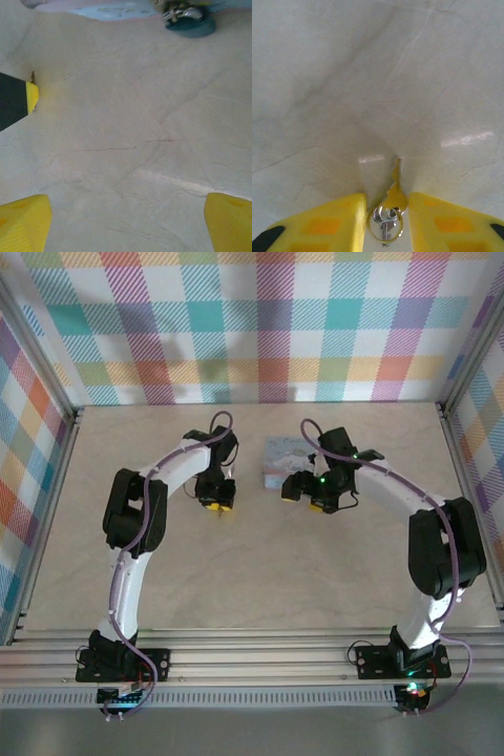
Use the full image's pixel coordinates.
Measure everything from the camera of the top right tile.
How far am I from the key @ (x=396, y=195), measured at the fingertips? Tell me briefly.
roughly 0.6 cm
